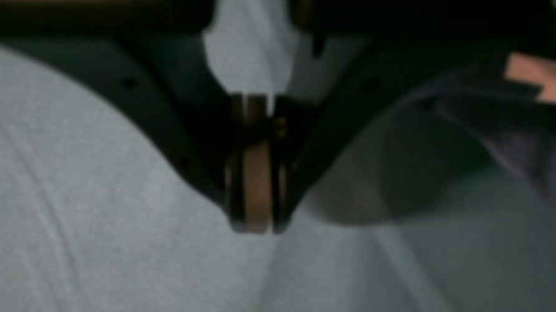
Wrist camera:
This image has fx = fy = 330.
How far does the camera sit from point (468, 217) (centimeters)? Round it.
14
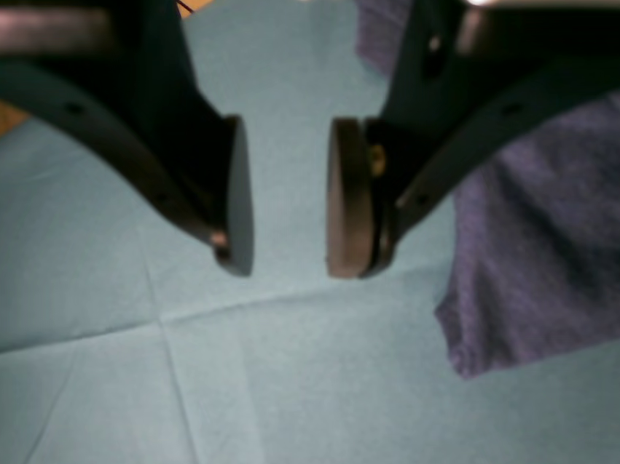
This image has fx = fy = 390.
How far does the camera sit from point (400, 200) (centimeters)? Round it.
8
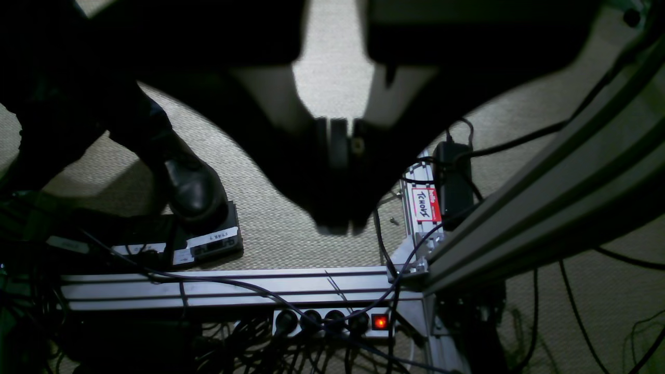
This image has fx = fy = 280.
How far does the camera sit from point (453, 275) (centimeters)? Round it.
39
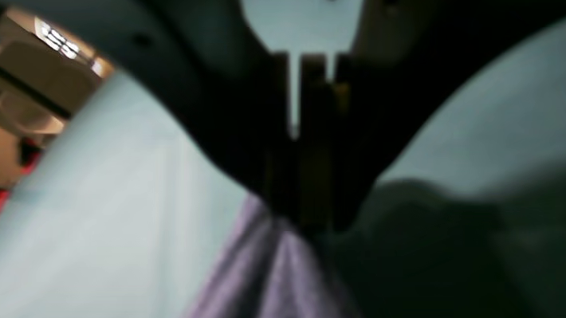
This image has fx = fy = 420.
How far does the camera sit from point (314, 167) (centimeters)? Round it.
9
